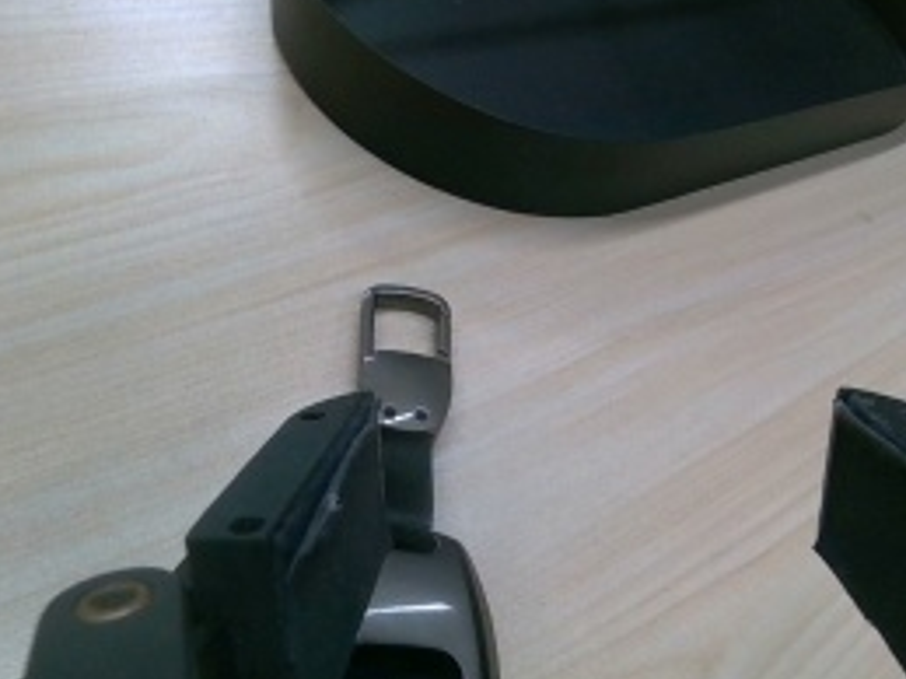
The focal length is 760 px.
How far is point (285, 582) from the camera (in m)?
0.069
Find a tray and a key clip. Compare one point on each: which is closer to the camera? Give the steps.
Tray: at (561, 92), depth ≈ 25.3 cm
Key clip: at (404, 376), depth ≈ 16.7 cm
Comparison: 16.7 < 25.3
Closer to the camera: key clip
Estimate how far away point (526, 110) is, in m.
0.242
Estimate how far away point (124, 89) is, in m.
0.195
